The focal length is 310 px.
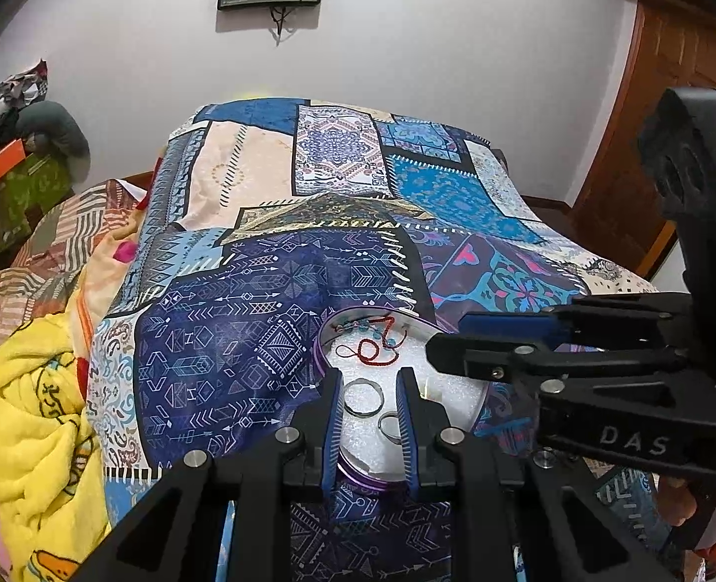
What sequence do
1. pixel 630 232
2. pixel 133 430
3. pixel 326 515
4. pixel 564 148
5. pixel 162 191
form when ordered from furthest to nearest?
1. pixel 564 148
2. pixel 630 232
3. pixel 162 191
4. pixel 133 430
5. pixel 326 515

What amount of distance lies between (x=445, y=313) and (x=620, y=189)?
6.523 ft

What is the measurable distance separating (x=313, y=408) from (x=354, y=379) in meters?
0.064

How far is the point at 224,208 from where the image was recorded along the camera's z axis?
0.378 m

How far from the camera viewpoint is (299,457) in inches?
2.77

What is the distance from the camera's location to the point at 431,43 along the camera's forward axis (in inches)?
38.87

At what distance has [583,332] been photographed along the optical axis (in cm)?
11.0

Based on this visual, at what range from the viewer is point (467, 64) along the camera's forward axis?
3.534 ft

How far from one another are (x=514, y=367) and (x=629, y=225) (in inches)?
78.41

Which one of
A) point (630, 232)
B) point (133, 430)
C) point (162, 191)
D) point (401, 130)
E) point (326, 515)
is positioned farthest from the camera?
point (630, 232)

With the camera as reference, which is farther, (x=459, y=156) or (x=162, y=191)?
(x=459, y=156)

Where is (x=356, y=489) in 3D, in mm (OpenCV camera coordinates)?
(-2, 98, 129)

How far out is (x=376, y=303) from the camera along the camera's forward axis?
0.683 feet

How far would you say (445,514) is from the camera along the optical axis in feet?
0.391

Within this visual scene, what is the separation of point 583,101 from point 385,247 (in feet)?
6.753

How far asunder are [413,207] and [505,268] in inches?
6.48

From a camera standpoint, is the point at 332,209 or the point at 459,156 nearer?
the point at 332,209

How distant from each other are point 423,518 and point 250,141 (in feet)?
1.824

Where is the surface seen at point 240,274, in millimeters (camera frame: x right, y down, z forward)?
(-80, -11, 198)

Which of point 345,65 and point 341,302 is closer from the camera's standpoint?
point 341,302

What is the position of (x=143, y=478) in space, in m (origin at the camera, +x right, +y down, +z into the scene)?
(-0.136, 0.115, 0.128)

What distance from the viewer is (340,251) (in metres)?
0.222

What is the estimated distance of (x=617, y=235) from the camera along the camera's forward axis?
135.4 cm
